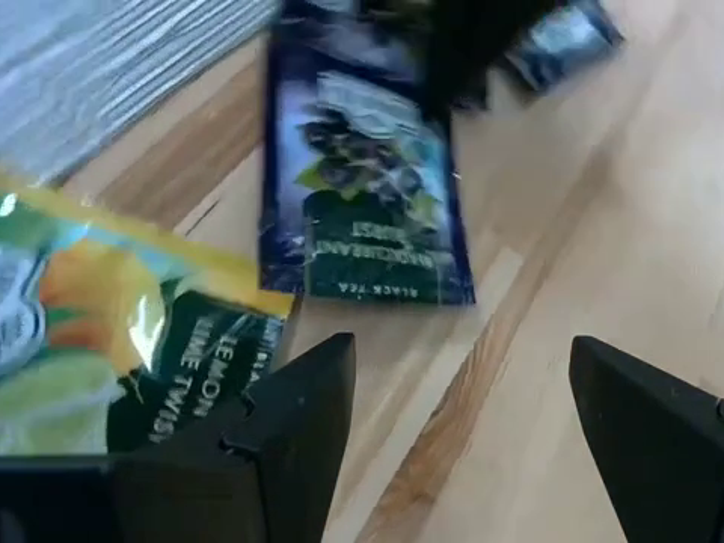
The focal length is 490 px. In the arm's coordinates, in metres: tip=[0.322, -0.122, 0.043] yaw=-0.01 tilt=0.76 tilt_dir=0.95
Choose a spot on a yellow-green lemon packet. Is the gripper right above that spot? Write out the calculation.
Yellow-green lemon packet: pixel (80, 332)
Where the gripper would land: (399, 370)
Gap right in the image: about -0.079 m
Gap up in the image: about 0.006 m
Image right, in the arm's axes = (cos(yaw), sin(yaw)) = (cos(-0.01), sin(-0.01)) = (1.000, -0.010)
Image up, in the arm's axes = (-sin(yaw), cos(yaw)) = (0.010, 1.000)
Move = gap right * image right + gap up * image up = -0.079 * (1.000, -0.010) + 0.006 * (0.010, 1.000) = (-0.079, 0.007) m
Goal = tip + move = (0.322, -0.122) + (-0.079, 0.007) = (0.243, -0.115) m
Length of the move = sqrt((-0.079)^2 + 0.007^2) = 0.079 m
Lined up (within 0.02 m)? 0.079 >= 0.02, so no
